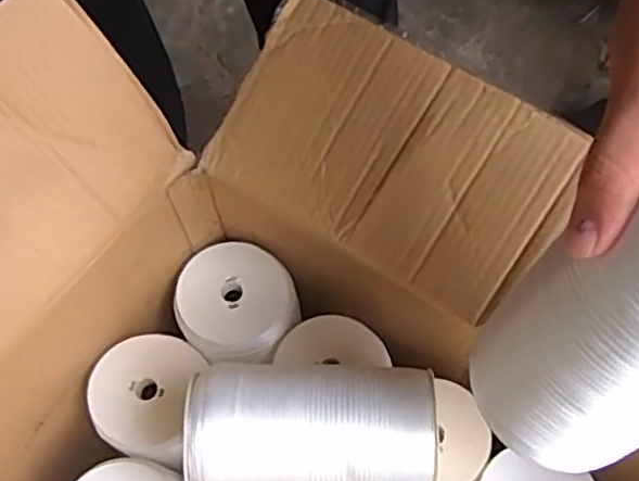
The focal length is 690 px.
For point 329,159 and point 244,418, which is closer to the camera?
point 244,418

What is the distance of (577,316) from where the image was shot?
0.857 feet

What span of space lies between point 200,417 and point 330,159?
0.589 feet

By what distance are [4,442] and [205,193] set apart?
8.58 inches

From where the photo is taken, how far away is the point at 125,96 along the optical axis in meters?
0.434

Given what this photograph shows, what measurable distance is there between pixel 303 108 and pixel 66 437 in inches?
12.00

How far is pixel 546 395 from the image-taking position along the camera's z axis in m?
0.284

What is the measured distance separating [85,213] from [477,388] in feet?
0.852

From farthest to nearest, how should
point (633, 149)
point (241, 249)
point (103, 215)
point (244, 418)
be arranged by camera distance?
point (241, 249) → point (103, 215) → point (244, 418) → point (633, 149)

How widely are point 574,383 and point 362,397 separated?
159mm

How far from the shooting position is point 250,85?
0.474 metres

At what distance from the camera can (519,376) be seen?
0.294m

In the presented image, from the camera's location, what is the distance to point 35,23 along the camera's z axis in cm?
40.1

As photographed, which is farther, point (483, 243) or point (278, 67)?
point (278, 67)

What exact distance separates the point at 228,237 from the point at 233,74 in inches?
24.17

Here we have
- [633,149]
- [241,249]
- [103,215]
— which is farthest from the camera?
[241,249]

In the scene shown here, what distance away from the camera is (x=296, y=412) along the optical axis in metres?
0.401

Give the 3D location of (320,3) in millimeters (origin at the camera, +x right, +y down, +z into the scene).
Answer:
(2, -147, 465)

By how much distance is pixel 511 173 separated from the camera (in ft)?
1.363

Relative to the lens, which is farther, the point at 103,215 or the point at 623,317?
the point at 103,215

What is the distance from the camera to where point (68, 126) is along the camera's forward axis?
0.425 metres

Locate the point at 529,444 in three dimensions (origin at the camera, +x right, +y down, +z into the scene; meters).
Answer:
(0.097, 0.094, 0.306)

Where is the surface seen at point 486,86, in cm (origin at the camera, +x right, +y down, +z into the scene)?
(10.1, -9.1, 43.0)
